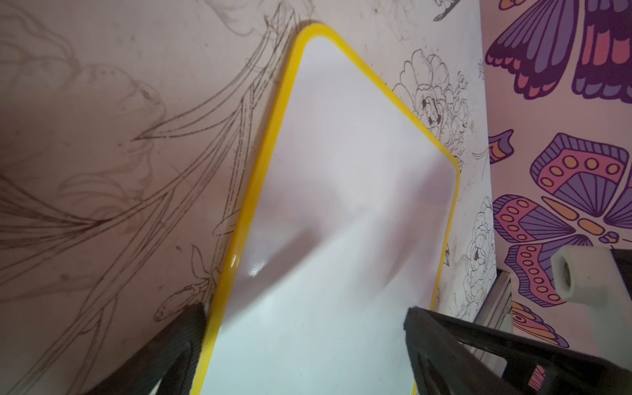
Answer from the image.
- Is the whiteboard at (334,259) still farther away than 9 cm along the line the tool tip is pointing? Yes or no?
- no
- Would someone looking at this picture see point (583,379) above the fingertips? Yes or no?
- No.
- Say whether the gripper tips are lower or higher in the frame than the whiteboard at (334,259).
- The gripper tips are lower in the frame.
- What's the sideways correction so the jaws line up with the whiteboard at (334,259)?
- Should be 18 mm right.
